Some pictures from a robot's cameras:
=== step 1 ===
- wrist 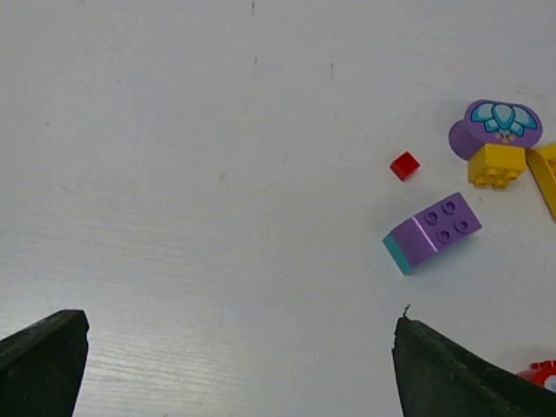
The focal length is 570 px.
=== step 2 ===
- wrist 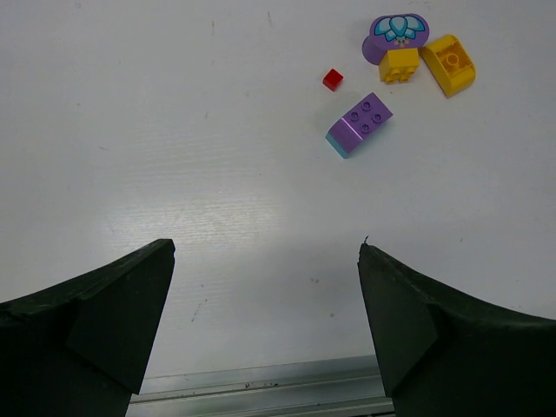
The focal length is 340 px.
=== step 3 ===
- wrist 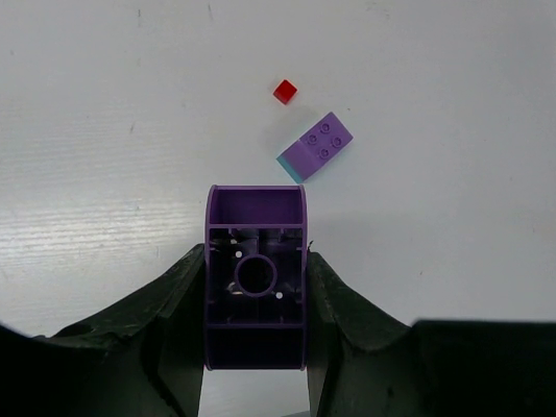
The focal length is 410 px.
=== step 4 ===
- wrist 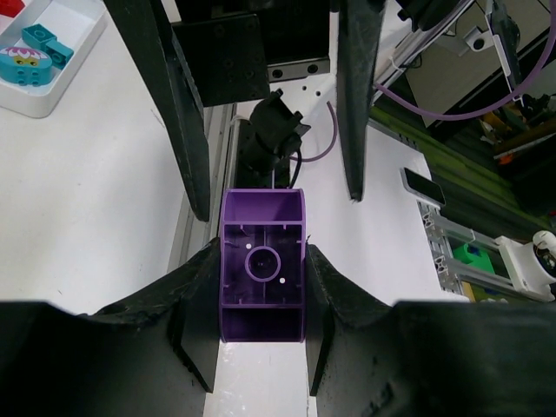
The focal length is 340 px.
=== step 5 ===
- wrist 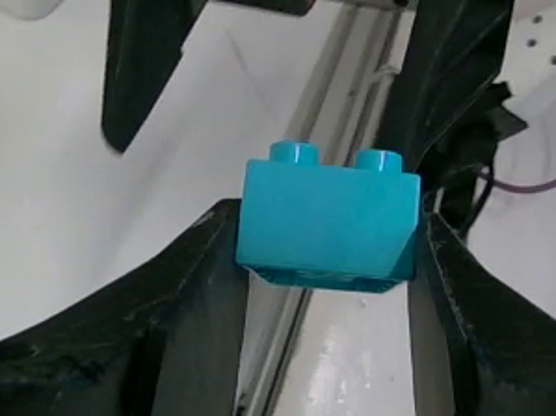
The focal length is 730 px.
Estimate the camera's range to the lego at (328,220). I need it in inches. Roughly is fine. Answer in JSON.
{"result_in": 5}
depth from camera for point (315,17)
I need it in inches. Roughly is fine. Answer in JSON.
{"result_in": 28}
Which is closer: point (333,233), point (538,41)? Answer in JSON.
{"result": "point (333,233)"}
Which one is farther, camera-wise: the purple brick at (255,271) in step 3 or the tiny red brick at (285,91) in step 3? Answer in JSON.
{"result": "tiny red brick"}
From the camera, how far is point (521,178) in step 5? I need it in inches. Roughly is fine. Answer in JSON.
{"result_in": 28}
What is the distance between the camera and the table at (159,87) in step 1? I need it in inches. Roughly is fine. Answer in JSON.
{"result_in": 18}
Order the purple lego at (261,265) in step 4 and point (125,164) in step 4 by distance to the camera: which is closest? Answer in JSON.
{"result": "purple lego at (261,265) in step 4"}
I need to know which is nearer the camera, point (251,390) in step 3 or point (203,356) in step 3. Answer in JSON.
{"result": "point (203,356) in step 3"}
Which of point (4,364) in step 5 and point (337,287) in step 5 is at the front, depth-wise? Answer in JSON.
{"result": "point (4,364) in step 5"}
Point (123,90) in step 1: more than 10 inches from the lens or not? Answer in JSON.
{"result": true}
